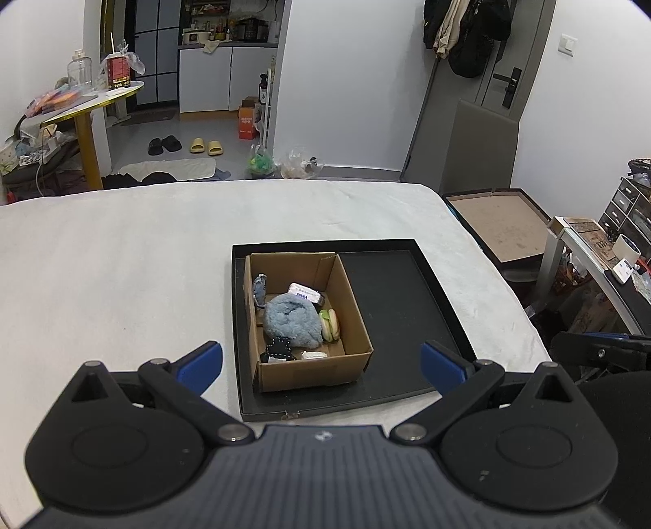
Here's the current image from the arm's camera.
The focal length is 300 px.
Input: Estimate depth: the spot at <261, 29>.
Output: Seen from the camera, the spot at <261, 29> lies at a depth of 2084 mm.
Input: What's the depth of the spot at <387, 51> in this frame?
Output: The spot at <387, 51> sits 1342 mm from the camera.
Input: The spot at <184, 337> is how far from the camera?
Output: The distance between the lens and the spot at <184, 337> is 457 mm.
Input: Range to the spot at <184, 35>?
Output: The camera depth at the spot at <184, 35> is 1847 mm.
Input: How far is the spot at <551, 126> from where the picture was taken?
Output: The depth of the spot at <551, 126> is 834 mm.
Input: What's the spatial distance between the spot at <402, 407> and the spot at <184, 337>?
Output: From the spot at <402, 407> to the spot at <184, 337> it is 369 mm.
